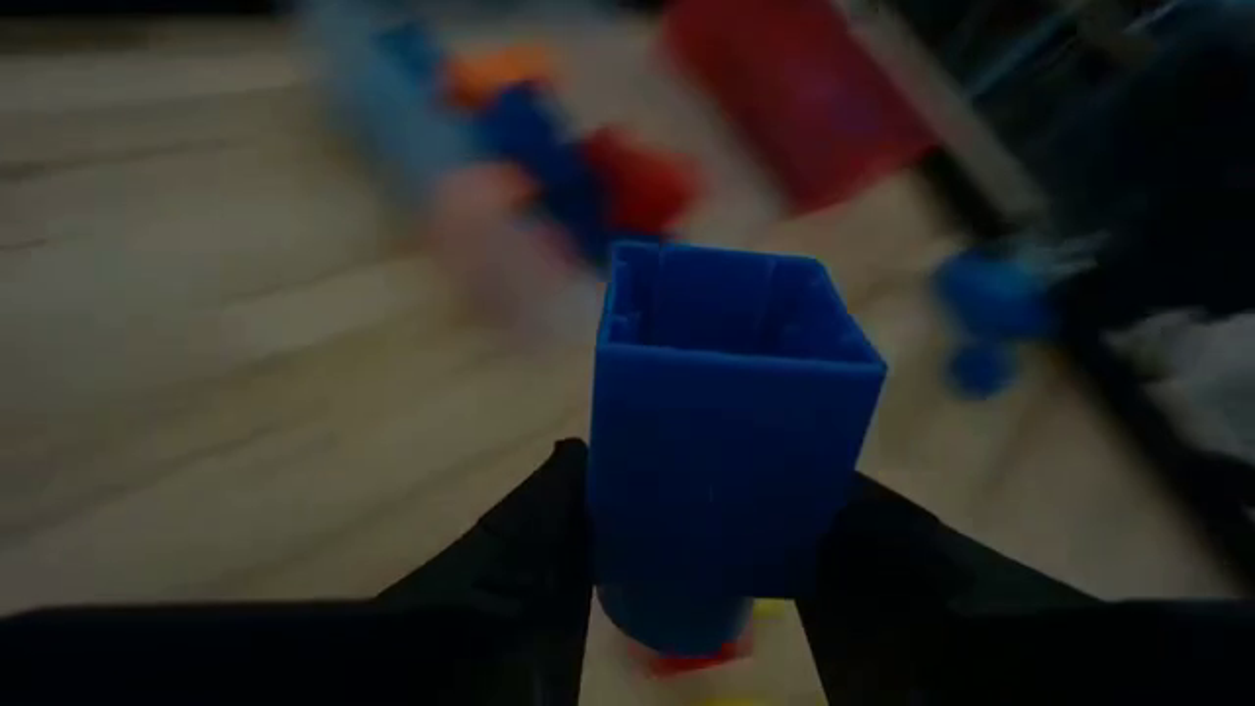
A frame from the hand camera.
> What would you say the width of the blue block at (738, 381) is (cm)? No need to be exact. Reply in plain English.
Something like 3 cm.
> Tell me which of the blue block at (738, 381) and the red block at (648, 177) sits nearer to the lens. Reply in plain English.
That's the blue block.
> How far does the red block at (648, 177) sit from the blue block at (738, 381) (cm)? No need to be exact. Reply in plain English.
It's about 22 cm.
